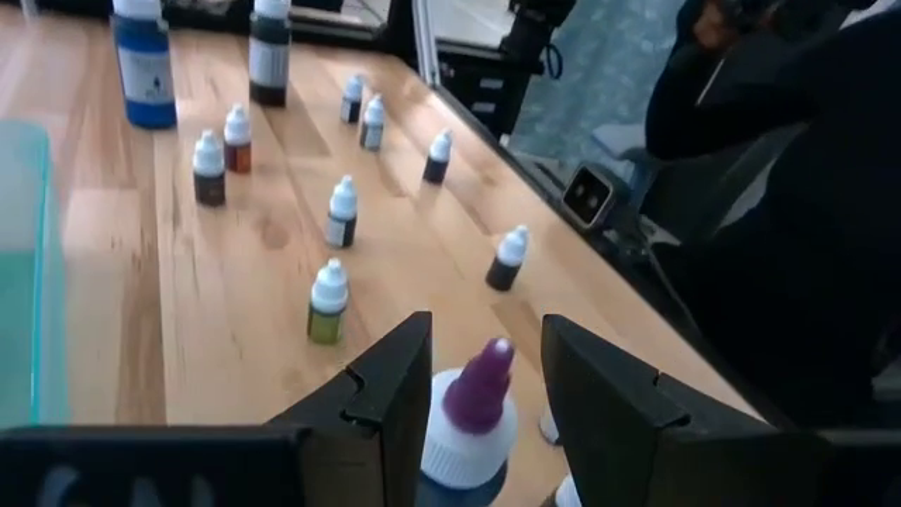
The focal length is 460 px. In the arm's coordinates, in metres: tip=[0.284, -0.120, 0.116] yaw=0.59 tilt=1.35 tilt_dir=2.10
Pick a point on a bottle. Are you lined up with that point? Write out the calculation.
Bottle: at (138, 26)
Where the gripper would land if it went straight down: below the picture
Error right in the picture ≈ -0.230 m
Error up in the picture ≈ 0.269 m
Picture right, in the arm's axes = (cos(yaw), sin(yaw)) = (cos(0.59), sin(0.59)) = (0.831, 0.556)
Picture up, in the arm's axes = (-sin(yaw), cos(yaw)) = (-0.556, 0.831)
Move = error right × picture right + error up × picture up = -0.230 × (0.831, 0.556) + 0.269 × (-0.556, 0.831) = (-0.341, 0.096) m
Target = tip + move = (0.284, -0.120) + (-0.341, 0.096) = (-0.057, -0.024) m
Length of the move = √((-0.341)² + 0.096²) = 0.354 m
Lined up (within 0.02 m)? 0.354 ≥ 0.02, so no
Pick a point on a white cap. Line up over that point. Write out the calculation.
White cap: at (207, 148)
Where the gripper would land if it went straight down: below the picture
Error right in the picture ≈ -0.155 m
Error up in the picture ≈ 0.195 m
Picture right, in the arm's axes = (cos(yaw), sin(yaw)) = (cos(0.59), sin(0.59)) = (0.831, 0.556)
Picture up, in the arm's axes = (-sin(yaw), cos(yaw)) = (-0.556, 0.831)
Move = error right × picture right + error up × picture up = -0.155 × (0.831, 0.556) + 0.195 × (-0.556, 0.831) = (-0.237, 0.076) m
Target = tip + move = (0.284, -0.120) + (-0.237, 0.076) = (0.047, -0.044) m
Length of the move = √((-0.237)² + 0.076²) = 0.249 m
Lined up before moving (within 0.02 m)? 0.249 ≥ 0.02, so no
